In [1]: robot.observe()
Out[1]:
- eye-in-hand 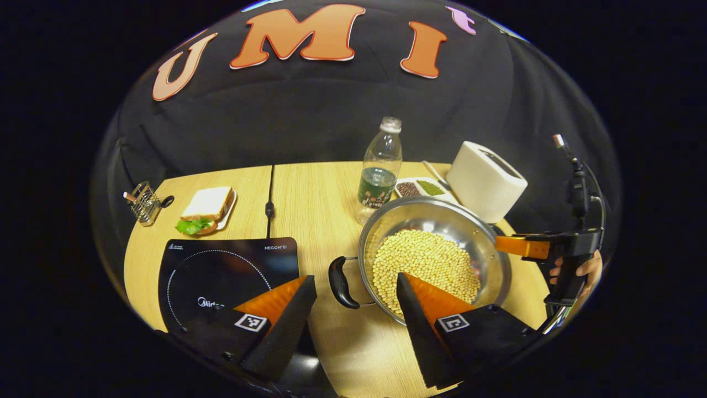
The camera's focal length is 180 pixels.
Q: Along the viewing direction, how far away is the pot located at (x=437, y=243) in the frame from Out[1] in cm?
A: 31.1 cm
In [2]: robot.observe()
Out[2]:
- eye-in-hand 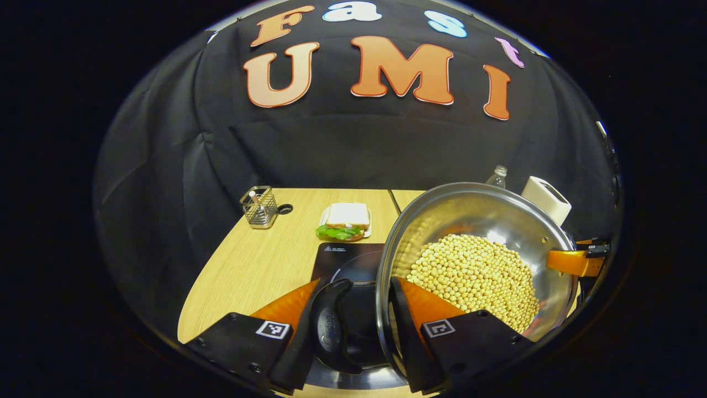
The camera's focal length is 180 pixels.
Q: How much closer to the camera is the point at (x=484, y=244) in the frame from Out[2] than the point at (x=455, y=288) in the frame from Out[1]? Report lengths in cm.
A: 4.8 cm
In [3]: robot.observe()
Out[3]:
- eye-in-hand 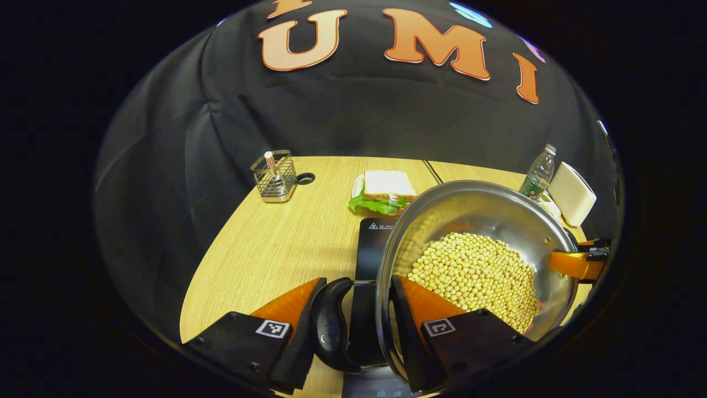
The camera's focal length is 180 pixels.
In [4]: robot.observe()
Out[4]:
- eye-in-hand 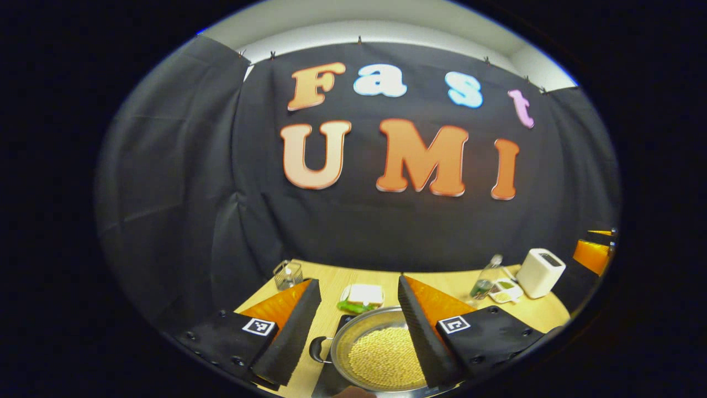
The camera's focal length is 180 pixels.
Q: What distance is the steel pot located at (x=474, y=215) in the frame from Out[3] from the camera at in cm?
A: 19.4 cm
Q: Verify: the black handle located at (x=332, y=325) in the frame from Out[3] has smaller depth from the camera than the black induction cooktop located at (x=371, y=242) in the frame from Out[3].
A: yes
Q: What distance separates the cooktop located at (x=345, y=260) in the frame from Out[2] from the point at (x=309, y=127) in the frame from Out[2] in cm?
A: 51.7 cm
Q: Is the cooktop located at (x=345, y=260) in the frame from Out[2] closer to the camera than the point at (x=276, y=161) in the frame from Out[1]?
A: yes
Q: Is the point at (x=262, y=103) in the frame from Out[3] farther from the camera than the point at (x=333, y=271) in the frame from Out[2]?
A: yes
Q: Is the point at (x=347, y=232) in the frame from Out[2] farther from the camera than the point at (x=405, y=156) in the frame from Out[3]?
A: no
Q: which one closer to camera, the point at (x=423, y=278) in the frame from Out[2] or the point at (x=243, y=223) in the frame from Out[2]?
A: the point at (x=423, y=278) in the frame from Out[2]
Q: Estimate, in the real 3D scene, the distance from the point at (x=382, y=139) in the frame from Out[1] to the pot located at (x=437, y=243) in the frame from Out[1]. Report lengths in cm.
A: 24.4 cm
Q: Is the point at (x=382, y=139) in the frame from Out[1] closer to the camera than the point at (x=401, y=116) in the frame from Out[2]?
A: yes
